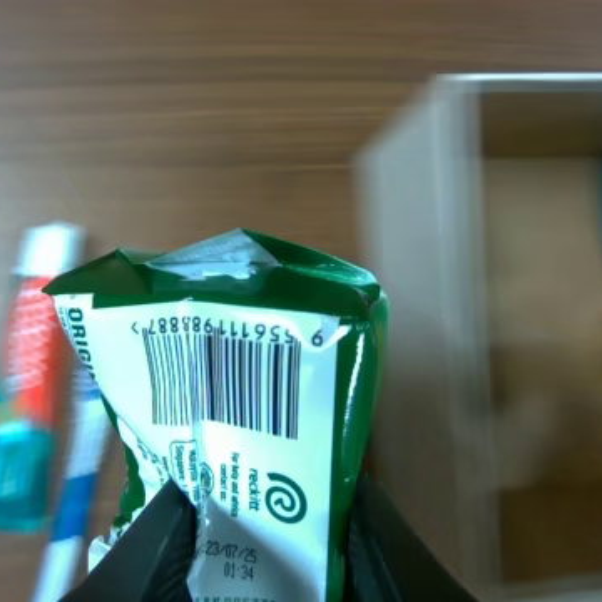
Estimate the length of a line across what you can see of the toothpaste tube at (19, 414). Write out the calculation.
Actual size ~ 14.4 cm
Edges: (3, 528), (46, 225)
Size in pixels = sqrt((46 - 3)**2 + (528 - 225)**2) = 306 px
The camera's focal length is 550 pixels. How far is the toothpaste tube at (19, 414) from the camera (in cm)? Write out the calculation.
Distance from the camera = focal length * actual size / size in pixels = 550 * 14.4 / 306 = 25.9 cm
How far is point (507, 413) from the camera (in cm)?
29.4
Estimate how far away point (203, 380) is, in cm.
7.7
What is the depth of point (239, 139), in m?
0.28
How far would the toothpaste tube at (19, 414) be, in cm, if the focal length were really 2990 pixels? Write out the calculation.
Distance from the camera = focal length * actual size / size in pixels = 2990 * 14.4 / 306 = 140.7 cm
